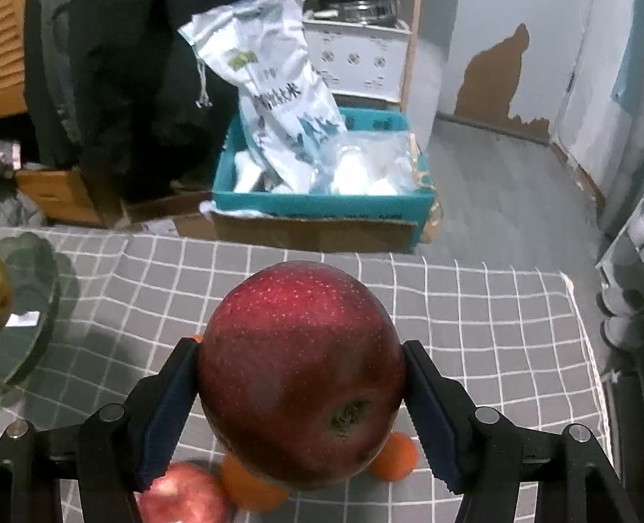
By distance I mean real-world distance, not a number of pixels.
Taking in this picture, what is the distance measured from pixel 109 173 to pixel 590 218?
1650mm

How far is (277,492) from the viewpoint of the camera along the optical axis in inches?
8.33

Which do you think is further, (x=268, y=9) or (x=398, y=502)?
(x=268, y=9)

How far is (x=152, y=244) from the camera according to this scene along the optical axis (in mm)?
385

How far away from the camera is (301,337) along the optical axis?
0.281 ft

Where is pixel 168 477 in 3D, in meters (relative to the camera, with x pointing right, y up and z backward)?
(-0.110, -0.161, -0.202)

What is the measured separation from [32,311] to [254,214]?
357 mm

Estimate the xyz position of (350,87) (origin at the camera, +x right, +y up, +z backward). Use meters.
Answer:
(0.064, 0.371, -0.674)

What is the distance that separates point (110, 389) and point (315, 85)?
1.918 feet

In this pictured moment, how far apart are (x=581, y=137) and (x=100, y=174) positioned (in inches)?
74.56

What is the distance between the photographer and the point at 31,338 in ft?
0.996

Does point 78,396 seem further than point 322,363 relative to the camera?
Yes

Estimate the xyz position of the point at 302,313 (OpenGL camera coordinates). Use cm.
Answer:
(-0.5, -1.4, -9.0)

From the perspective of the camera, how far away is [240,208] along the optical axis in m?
0.520

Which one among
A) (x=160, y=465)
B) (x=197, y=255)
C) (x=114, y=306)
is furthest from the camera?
(x=197, y=255)

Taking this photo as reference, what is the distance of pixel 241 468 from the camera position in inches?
8.49

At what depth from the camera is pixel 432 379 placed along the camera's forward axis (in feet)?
0.293

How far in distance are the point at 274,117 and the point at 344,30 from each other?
10.62 inches

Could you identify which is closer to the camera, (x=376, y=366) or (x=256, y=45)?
(x=376, y=366)

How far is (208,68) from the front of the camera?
46.0 cm

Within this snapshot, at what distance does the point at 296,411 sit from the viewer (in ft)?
0.263

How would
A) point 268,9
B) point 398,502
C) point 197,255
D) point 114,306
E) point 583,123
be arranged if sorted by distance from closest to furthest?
point 398,502 → point 114,306 → point 197,255 → point 268,9 → point 583,123

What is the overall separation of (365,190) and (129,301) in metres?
0.383
